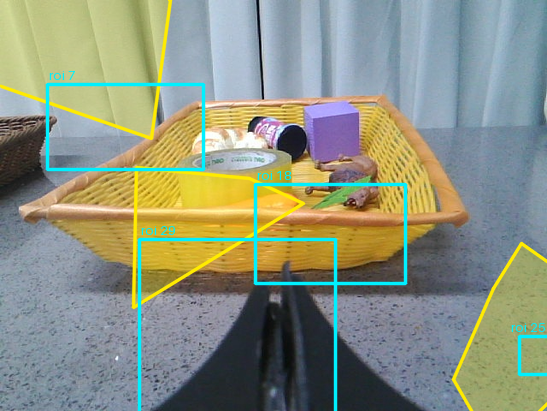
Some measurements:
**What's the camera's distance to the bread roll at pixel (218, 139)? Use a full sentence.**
The bread roll at pixel (218, 139) is at a depth of 0.510 meters.

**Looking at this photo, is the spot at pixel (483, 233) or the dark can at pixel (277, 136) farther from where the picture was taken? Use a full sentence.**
Comparing the dark can at pixel (277, 136) and the spot at pixel (483, 233), the more distant object is the dark can at pixel (277, 136).

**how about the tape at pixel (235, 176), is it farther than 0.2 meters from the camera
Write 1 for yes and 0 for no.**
1

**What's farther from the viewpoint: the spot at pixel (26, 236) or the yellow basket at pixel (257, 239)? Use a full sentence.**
In this photo, of the spot at pixel (26, 236) and the yellow basket at pixel (257, 239), the more distant one is the spot at pixel (26, 236).

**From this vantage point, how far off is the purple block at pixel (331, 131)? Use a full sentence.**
The camera sees the purple block at pixel (331, 131) at a depth of 0.518 meters.

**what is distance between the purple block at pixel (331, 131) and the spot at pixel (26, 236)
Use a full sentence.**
The segment joining the purple block at pixel (331, 131) and the spot at pixel (26, 236) has a length of 0.348 meters.

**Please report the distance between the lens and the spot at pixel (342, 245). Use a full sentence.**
Relative to the camera, the spot at pixel (342, 245) sits at a depth of 0.281 meters.

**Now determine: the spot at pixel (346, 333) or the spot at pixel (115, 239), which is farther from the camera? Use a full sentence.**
Between the spot at pixel (346, 333) and the spot at pixel (115, 239), the more distant from the lens is the spot at pixel (115, 239).

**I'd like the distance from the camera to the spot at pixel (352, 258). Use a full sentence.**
In this image, the depth of the spot at pixel (352, 258) is roughly 0.295 meters.

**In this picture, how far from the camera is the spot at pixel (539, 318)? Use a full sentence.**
The camera's distance to the spot at pixel (539, 318) comes out to 0.256 meters.

